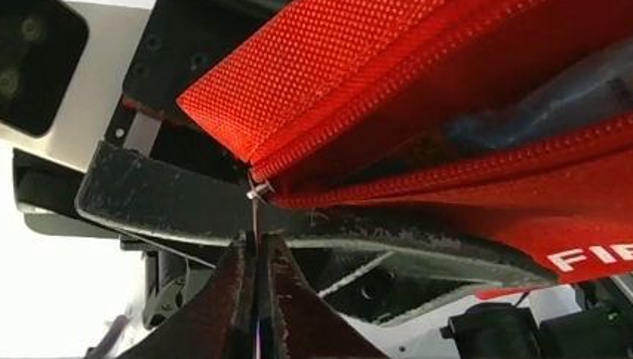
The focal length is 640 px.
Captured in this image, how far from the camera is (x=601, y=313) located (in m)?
0.550

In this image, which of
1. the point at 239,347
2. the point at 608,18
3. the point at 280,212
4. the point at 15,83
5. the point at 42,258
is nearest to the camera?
the point at 239,347

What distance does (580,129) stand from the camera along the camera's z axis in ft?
0.393

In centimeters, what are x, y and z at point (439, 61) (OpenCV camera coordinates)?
(2.1, -2.1, 11.5)

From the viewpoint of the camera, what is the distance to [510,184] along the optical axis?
0.133 m

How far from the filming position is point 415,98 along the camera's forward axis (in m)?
0.124

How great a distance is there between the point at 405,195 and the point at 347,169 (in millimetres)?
14

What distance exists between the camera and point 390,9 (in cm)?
11.3

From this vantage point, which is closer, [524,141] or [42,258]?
[524,141]

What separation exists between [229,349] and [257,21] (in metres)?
0.126

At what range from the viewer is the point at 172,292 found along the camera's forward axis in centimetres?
31.6

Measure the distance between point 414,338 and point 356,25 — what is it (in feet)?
1.546

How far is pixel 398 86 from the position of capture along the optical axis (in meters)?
0.119

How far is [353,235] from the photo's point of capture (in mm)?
154

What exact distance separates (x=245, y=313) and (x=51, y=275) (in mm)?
809

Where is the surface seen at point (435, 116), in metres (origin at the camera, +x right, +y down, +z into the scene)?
(0.023, -0.013, 0.130)

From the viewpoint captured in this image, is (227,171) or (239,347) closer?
(239,347)

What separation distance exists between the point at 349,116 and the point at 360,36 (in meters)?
0.016

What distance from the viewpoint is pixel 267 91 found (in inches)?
5.15

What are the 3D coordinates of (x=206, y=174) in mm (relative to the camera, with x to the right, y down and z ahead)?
(-31, -1, 178)

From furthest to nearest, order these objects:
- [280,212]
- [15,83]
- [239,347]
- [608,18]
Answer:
1. [15,83]
2. [280,212]
3. [608,18]
4. [239,347]

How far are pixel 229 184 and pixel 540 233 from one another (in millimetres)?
77

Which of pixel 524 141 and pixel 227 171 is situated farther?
pixel 227 171
